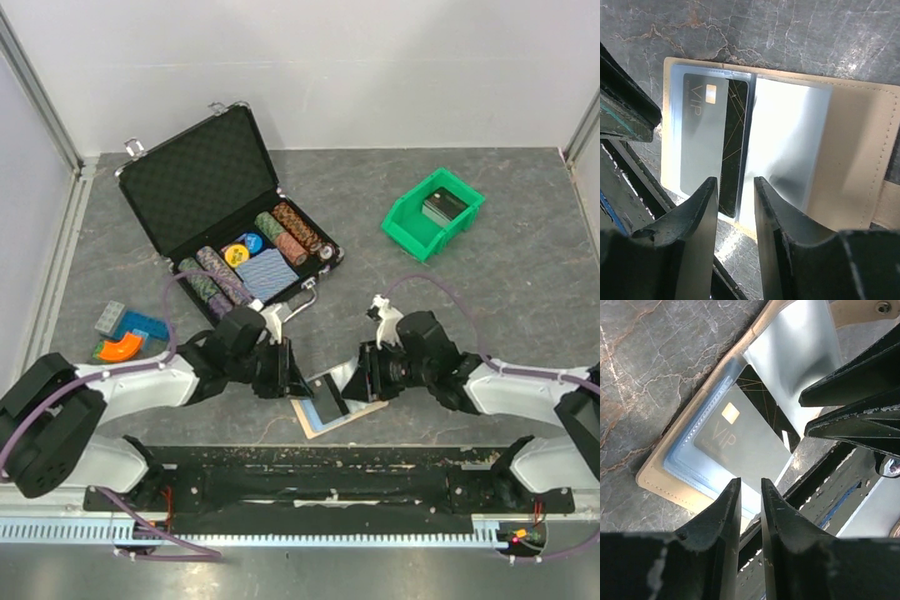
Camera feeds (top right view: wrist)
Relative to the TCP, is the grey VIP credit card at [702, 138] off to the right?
Nope.
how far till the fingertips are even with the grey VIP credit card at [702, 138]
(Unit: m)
0.039 m.
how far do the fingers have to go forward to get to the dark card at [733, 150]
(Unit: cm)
2.3 cm.
